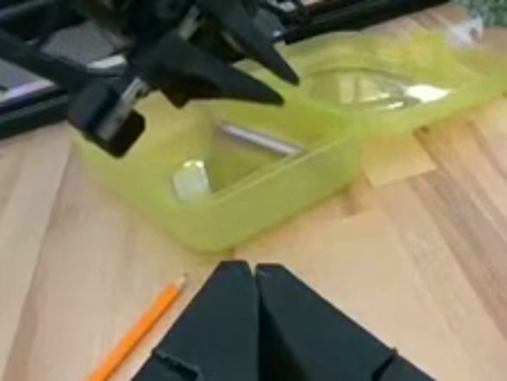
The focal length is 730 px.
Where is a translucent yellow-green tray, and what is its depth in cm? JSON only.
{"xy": [268, 184], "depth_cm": 42.9}
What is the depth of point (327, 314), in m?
0.086
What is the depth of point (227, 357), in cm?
7.5
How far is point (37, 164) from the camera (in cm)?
67.4
